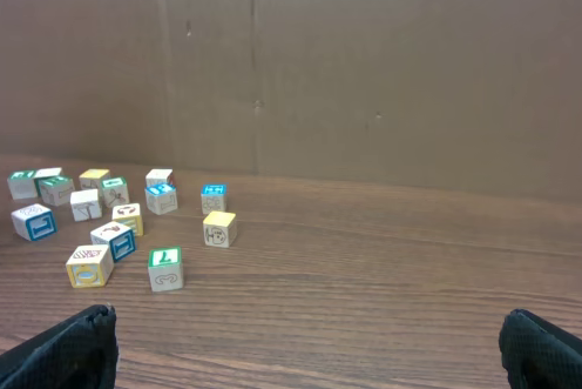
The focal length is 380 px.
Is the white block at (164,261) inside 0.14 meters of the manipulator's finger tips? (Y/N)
N

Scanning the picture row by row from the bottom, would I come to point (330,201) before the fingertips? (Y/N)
N

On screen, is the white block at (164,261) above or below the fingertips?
above

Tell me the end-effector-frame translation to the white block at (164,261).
0.152 meters to the left / 0.147 meters down / 0.233 meters forward

